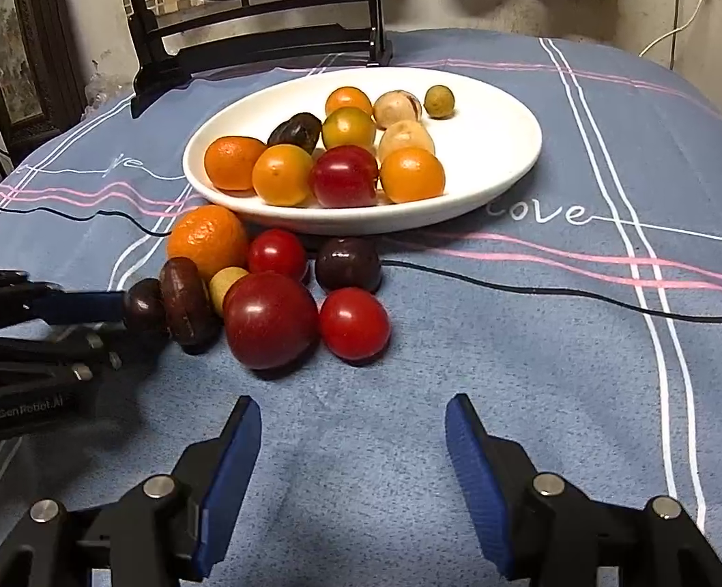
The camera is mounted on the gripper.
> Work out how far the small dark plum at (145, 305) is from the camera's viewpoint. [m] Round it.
0.19
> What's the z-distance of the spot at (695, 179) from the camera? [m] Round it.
0.23
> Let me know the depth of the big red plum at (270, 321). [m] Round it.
0.16
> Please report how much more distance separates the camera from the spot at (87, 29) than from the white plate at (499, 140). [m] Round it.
0.83
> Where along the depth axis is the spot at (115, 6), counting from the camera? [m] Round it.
1.04
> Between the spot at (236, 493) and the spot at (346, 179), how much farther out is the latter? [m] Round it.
0.13
